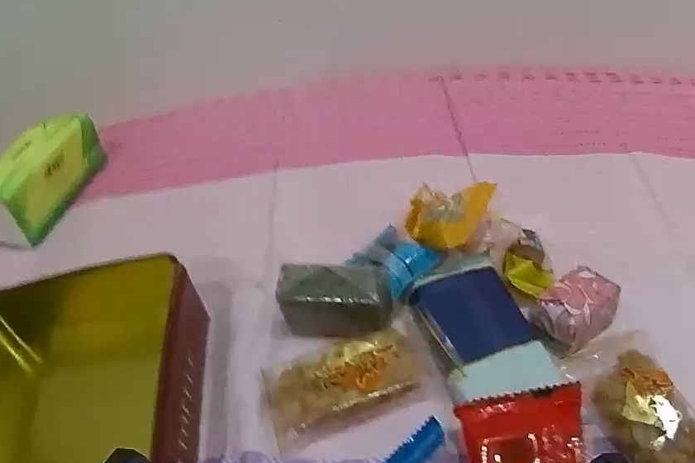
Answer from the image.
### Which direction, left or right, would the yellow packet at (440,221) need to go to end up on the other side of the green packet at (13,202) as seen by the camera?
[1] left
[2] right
[1]

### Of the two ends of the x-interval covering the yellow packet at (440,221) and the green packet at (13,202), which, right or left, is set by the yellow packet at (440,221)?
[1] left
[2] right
[2]

